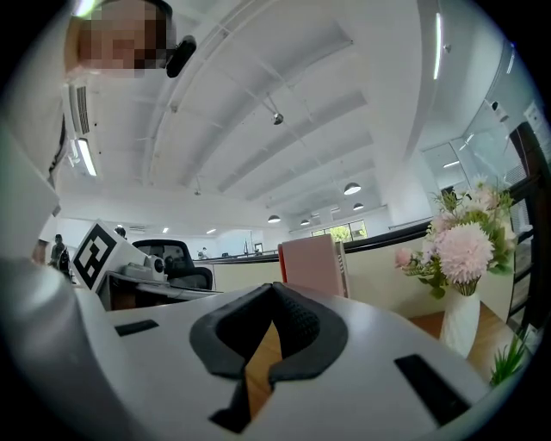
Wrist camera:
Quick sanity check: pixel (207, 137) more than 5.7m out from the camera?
No.
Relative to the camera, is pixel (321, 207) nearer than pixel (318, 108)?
No.
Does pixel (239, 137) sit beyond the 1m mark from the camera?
Yes.
